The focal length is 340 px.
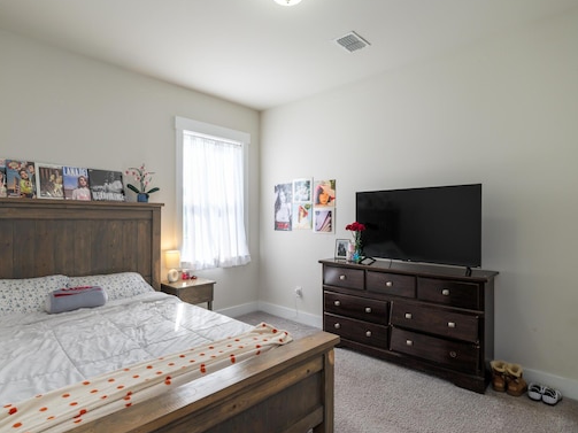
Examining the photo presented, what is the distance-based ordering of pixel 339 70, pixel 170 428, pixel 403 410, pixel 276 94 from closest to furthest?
pixel 170 428 < pixel 403 410 < pixel 339 70 < pixel 276 94

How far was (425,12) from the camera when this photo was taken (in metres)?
2.56

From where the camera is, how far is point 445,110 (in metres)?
3.22

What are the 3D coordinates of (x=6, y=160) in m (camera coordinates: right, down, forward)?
(-2.27, -0.45, 2.61)

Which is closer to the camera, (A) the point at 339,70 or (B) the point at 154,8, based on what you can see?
(B) the point at 154,8

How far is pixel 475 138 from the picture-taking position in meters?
3.05

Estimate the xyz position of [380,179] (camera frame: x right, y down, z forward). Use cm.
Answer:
(95, -38, 364)

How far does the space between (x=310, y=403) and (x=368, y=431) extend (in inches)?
19.7

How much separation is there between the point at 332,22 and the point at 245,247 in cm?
280

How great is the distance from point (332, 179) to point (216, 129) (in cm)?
155

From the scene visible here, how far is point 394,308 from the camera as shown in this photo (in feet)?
9.86

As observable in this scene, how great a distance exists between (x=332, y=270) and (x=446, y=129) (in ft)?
5.51

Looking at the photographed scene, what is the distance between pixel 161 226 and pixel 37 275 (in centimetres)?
123

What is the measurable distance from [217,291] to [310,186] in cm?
174

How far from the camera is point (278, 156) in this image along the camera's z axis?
4.56 metres

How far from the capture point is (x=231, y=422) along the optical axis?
1.46 m

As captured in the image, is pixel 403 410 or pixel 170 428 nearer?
pixel 170 428

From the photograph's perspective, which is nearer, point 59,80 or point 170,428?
point 170,428

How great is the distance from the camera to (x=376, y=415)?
7.49 ft

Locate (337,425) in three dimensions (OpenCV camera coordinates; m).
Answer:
(0.30, 1.32, 2.16)

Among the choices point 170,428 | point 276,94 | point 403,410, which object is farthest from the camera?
point 276,94

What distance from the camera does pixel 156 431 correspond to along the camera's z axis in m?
1.17

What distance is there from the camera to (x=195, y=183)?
157 inches
